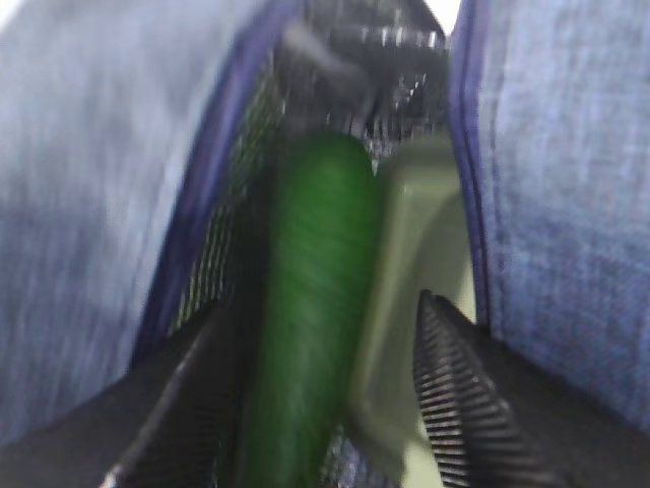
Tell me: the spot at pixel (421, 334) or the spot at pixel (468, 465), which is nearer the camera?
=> the spot at pixel (468, 465)
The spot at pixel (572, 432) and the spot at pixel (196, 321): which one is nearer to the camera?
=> the spot at pixel (572, 432)
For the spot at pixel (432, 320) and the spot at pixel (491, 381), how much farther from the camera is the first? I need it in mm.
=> 25 millimetres
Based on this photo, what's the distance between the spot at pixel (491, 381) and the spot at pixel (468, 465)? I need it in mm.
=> 16 millimetres
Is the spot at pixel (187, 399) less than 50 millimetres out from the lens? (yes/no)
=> no
